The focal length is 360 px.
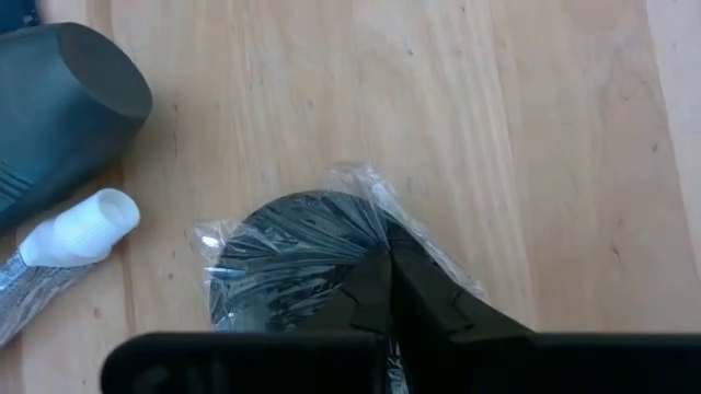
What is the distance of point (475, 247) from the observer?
106mm

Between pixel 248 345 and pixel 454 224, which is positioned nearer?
pixel 248 345

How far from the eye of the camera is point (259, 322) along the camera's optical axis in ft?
0.351

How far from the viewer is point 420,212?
107 millimetres

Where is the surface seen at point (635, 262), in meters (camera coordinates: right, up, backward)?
(0.083, -0.018, -0.103)

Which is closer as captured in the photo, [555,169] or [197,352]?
[197,352]

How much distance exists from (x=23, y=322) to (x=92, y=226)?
46 mm

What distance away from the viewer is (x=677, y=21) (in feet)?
0.336

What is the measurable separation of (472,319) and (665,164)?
87 mm

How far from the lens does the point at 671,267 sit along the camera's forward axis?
103 mm

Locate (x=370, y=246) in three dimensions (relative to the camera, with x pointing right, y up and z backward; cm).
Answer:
(0.6, -1.4, -10.7)

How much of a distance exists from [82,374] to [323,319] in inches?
4.09

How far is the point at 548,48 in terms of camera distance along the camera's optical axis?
4.12 inches

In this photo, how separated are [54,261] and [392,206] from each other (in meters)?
0.105

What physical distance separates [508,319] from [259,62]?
0.098 m

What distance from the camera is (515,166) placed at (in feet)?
0.346

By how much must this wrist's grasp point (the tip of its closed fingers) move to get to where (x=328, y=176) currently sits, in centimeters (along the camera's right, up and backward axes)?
(-1.8, 2.6, 0.0)

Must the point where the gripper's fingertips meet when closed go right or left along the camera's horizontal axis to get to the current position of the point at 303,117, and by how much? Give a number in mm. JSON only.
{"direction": "left", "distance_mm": 25}

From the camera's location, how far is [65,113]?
9.1 centimetres

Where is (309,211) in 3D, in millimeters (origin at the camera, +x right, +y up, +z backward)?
(-13, -3, -108)

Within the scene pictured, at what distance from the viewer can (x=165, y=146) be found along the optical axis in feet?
0.367

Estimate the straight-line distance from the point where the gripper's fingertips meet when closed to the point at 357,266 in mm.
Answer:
23

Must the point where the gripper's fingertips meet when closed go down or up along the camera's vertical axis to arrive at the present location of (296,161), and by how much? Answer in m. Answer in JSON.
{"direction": "up", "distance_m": 0.030}
